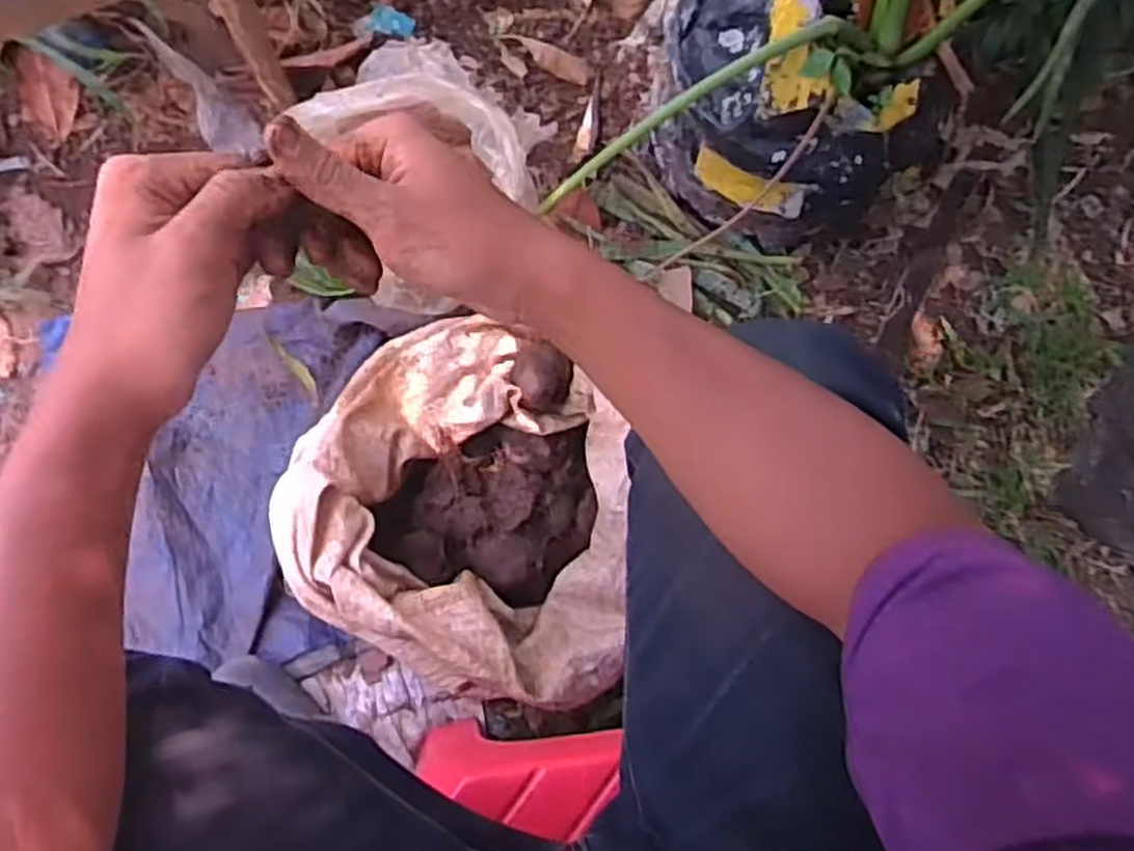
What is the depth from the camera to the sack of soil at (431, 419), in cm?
78.2
